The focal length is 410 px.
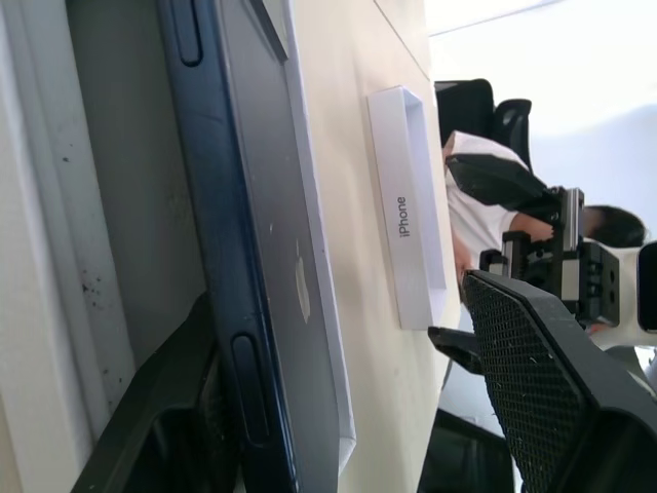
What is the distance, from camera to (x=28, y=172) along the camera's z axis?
0.211 feet

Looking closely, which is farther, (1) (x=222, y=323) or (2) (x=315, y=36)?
(2) (x=315, y=36)

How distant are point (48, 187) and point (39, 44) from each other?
0.025 metres

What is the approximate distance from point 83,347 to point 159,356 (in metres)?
0.015

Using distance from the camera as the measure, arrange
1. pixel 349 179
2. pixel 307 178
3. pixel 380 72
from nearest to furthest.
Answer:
pixel 307 178
pixel 349 179
pixel 380 72

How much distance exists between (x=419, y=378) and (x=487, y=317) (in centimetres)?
31.2

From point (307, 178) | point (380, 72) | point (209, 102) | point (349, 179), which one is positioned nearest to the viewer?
point (209, 102)

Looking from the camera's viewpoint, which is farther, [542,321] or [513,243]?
[513,243]

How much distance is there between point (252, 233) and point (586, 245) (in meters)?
0.190

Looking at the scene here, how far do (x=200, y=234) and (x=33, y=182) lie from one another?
3.0cm

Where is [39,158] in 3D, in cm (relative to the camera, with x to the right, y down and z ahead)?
(-4.8, -1.5, 6.6)

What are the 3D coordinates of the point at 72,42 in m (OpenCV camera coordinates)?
(-0.048, -0.039, 0.075)

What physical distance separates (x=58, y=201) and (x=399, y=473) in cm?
29.7

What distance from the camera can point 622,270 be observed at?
199mm

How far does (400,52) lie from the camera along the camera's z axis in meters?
0.440

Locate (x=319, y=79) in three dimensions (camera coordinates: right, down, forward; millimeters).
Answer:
(-5, -91, 217)

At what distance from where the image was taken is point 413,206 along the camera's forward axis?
311 millimetres

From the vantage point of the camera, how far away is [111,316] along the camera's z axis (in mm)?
75

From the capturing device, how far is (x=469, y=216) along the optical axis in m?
0.959

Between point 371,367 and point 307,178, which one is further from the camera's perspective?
point 371,367

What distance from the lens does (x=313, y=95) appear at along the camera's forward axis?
0.207 metres

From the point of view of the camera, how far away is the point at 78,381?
68 millimetres

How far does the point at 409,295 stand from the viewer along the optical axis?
0.327m
